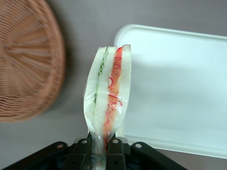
Looking at this photo, what's the depth of the basket at (24, 59), in meters? Leave out the unit.
0.283
Compare the depth of the sandwich at (107, 95) and the tray at (173, 85); which is closer to the camera?
sandwich
From this vantage point, how far off is the spot at (62, 139), in meters? Leave out the unit.
0.358
As seen in the photo, which lies farther from the camera: the spot at (130, 117) or the spot at (141, 33)?
spot at (130, 117)
Farther one, the spot at (6, 105) or the spot at (96, 148)?
spot at (6, 105)
Estimate the camera's range to the spot at (26, 82). (Unit: meters) Leave out the unit.
0.299
